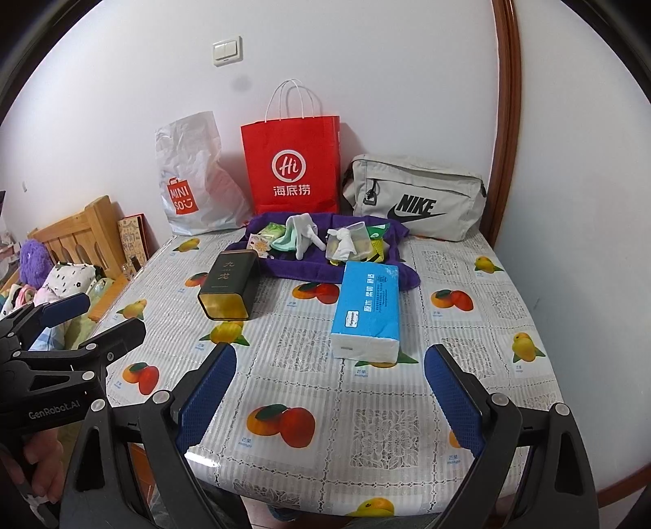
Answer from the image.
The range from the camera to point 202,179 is 50.8 cm.
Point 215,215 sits 58.6 cm from the camera.
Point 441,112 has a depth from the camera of 54.3 cm.
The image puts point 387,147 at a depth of 62.8 cm.
